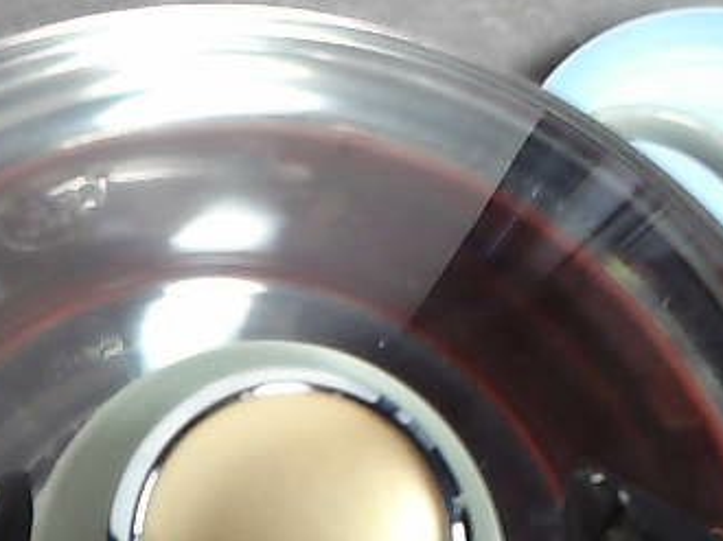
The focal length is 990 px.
> Give the two-axis move, ignoring depth, that centers the gripper on the lid seen at (x=69, y=259). No need to be exact. Say it as you would aloud.
Left fifty-three millimetres / up one millimetre.
> What is the remaining forward travel for the fingers to reach the lid seen at (x=69, y=259)? No need to be exact. Say it as you would aloud.
One hundred millimetres.
